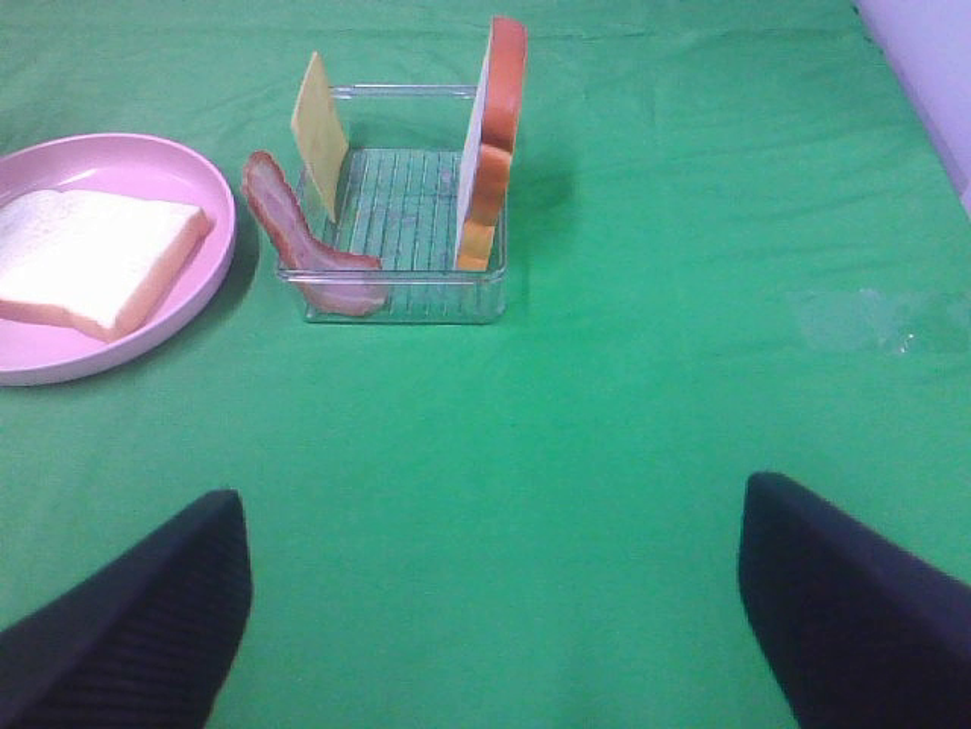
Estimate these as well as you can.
> Suppose a half-photo thumbnail must exclude the bacon strip @ <270, 198>. Which half, right or left, should it show?
Right.
> Which of the bacon strip @ <270, 198> or the bread slice @ <88, 258> would come nearer the other if slid leftward in the camera's view?
The bacon strip.
> In a per-half count of items, which half's total, left or right, does the bread slice @ <88, 258> not add to?
Right.
